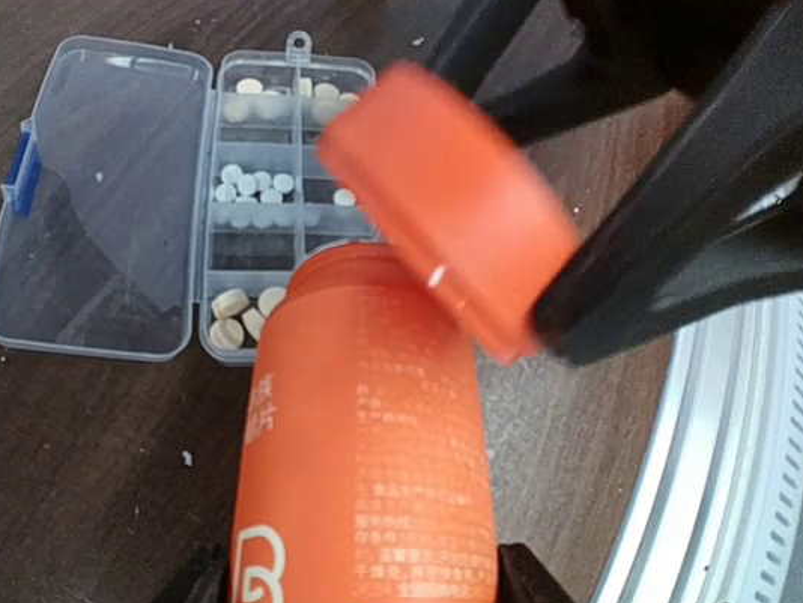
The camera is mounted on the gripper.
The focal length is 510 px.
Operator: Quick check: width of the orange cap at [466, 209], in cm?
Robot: Somewhere near 2.0cm.
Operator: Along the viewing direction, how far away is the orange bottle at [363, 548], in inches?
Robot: It's about 2.8in away.
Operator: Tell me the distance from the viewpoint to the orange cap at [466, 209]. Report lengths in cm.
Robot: 6.0cm from the camera.
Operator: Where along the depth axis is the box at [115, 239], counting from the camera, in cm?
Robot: 16.6cm from the camera.
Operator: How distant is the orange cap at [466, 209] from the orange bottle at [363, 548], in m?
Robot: Estimated: 0.051m.
